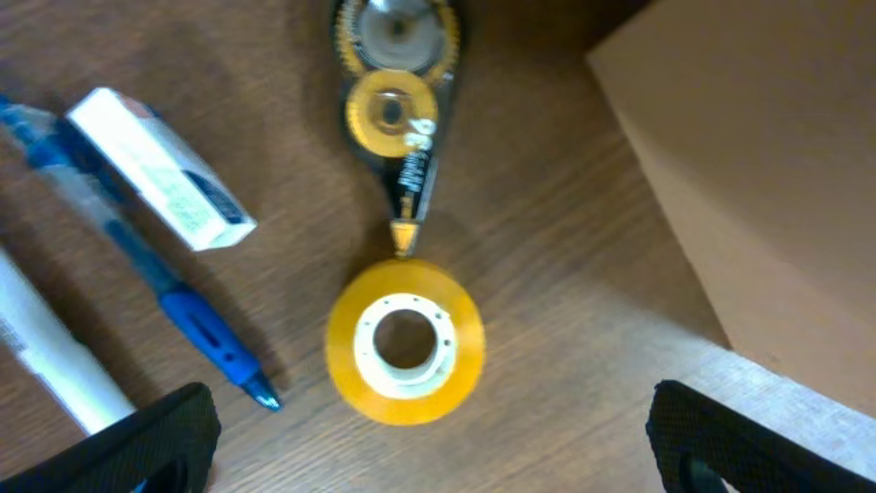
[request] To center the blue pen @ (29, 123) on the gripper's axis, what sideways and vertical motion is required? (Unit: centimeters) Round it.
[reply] 13 cm to the left, then 5 cm up
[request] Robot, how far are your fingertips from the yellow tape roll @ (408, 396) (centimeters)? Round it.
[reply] about 6 cm
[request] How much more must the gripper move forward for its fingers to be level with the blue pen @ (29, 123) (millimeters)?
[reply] about 75 mm
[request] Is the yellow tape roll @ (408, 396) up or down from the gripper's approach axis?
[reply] down
